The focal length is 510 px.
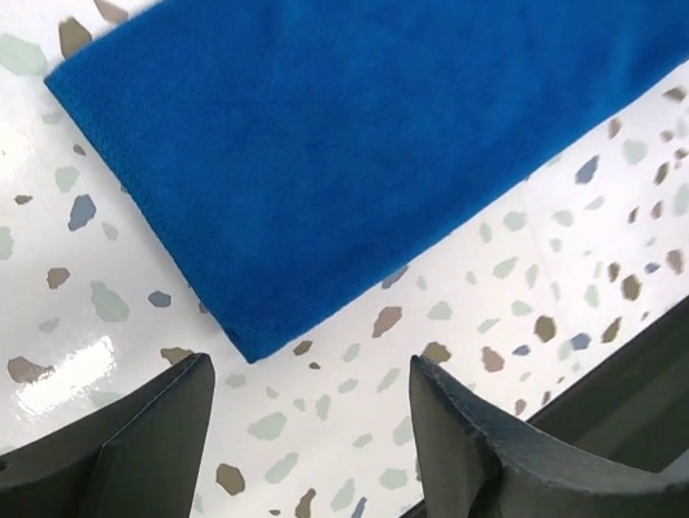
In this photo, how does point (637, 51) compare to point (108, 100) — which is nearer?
point (108, 100)

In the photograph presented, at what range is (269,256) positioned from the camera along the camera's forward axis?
232 millimetres

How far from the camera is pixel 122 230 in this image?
0.708 feet

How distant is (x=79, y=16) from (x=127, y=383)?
0.15 meters

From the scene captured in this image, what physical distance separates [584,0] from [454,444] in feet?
0.88

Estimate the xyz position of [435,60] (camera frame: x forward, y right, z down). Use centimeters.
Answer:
(24.7, 4.4, -9.5)

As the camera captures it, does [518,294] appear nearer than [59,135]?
No

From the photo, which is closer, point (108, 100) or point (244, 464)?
point (108, 100)

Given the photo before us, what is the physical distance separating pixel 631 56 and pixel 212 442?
303 mm

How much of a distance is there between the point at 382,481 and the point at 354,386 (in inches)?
2.56

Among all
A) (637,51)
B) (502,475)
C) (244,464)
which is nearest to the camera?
(502,475)

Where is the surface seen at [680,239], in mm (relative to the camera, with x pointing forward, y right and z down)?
(339, 225, -13)

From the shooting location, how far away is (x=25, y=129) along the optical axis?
0.646 feet

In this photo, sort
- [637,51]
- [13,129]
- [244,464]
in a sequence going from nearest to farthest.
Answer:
[13,129] < [244,464] < [637,51]

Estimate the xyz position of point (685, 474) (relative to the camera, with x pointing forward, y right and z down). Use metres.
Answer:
(0.380, 0.261, 0.165)

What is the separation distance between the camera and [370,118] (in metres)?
0.24

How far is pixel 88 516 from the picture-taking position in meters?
0.07

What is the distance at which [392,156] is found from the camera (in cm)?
24.5

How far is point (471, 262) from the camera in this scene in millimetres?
283

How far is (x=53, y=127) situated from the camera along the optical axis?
0.657ft

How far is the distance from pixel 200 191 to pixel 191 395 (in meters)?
0.12

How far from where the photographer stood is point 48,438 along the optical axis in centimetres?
8.5

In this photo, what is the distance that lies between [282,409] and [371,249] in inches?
3.71
